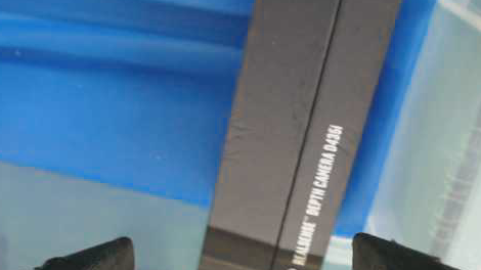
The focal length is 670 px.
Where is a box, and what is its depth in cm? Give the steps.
Position in the image: (303, 133)
Edges: (231, 111), (359, 143)
Size in the image = √((359 - 231)² + (143 - 111)²) = 132 px
Actual size ≈ 5.1 cm
Distance = focal length · actual size / size in the image = 670 · 5.1 / 132 = 25.9 cm
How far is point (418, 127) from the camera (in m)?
0.318
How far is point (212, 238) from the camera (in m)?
0.279
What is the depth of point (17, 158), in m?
0.370
